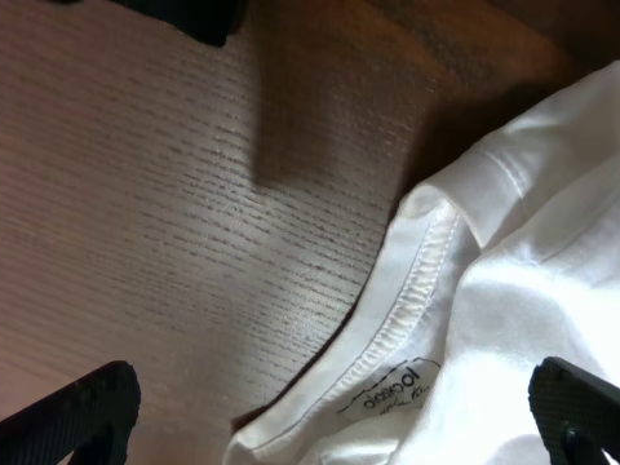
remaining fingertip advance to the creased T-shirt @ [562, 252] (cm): 2.6
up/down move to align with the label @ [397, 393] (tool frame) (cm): down by 6.3
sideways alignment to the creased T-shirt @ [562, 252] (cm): right by 6.1
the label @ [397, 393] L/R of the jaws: right
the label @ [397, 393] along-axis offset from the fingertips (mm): 55
